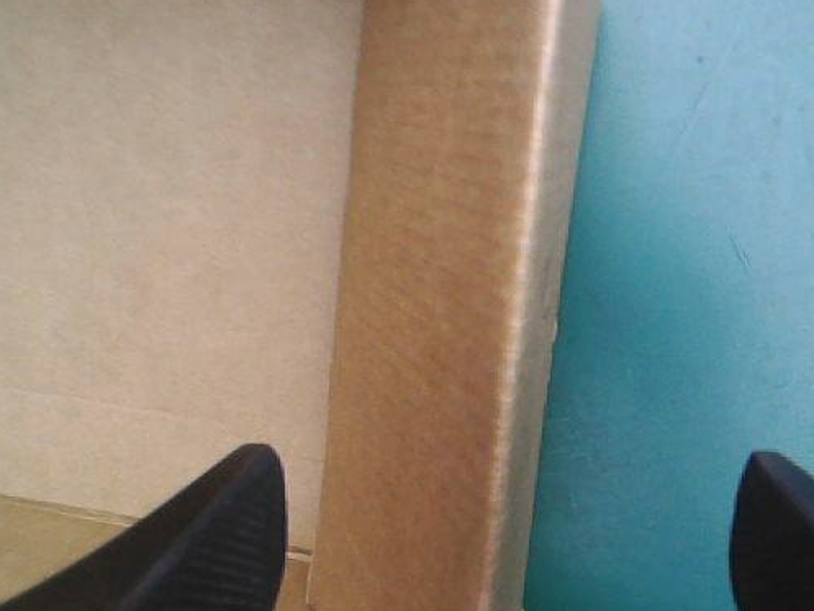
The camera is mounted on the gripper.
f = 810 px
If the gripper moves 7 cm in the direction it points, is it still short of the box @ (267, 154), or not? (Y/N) Y
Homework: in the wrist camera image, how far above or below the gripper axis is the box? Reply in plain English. Roughly 2.6 cm up.
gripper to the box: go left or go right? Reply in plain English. Should be left.
